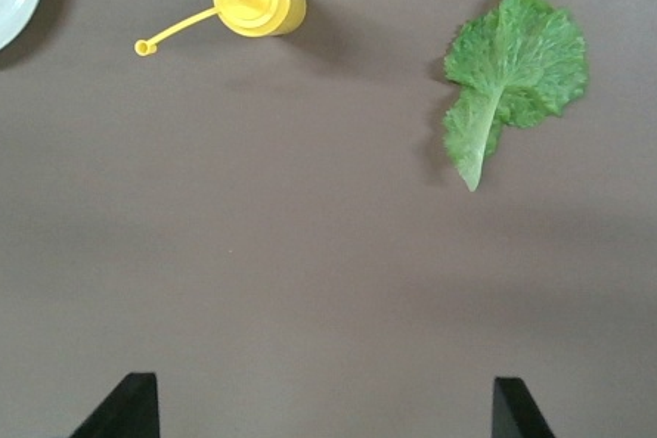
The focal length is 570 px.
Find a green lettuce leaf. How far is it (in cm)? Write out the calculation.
Pixel: (513, 75)
Edges: (444, 130), (570, 18)
Size in the image = √((570 - 444)² + (130 - 18)²) = 169 px
Actual size ≈ 14.4 cm
Distance from the camera = focal length × actual size / size in the image = 570 × 14.4 / 169 = 48.6 cm
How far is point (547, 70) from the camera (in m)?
0.49
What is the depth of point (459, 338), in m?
0.57
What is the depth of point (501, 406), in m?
0.14
